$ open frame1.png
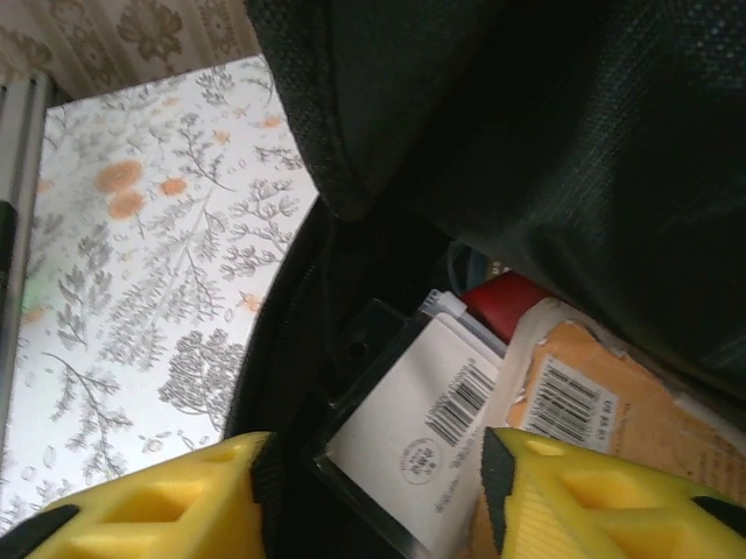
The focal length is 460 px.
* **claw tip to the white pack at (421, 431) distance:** 7.7 centimeters.
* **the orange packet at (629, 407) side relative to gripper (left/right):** Right.
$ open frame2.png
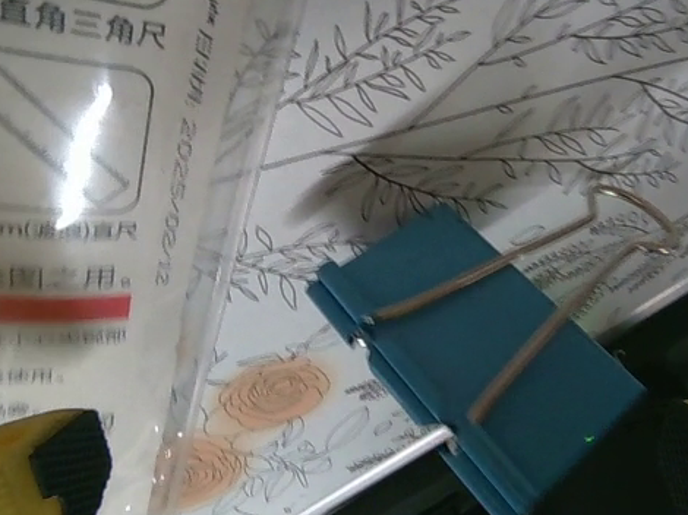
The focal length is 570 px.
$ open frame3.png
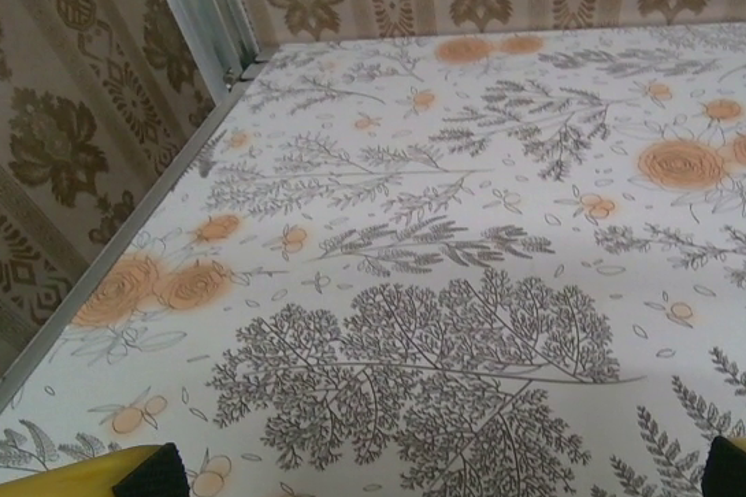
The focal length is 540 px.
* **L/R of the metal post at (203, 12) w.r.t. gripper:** Left.
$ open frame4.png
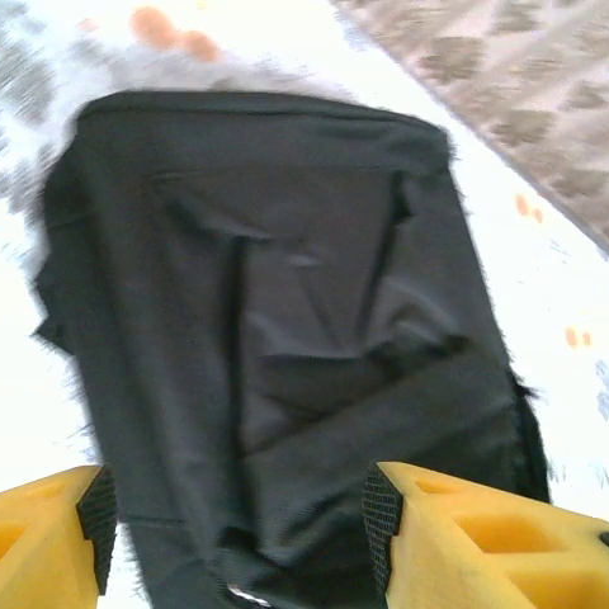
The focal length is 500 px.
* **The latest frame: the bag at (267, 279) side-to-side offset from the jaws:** 1.6 centimeters right.
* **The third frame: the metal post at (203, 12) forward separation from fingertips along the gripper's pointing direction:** 39.7 centimeters.
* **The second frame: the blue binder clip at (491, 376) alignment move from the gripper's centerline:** 1.7 centimeters right and 0.9 centimeters up.
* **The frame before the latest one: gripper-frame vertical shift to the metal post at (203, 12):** 7.4 centimeters up.
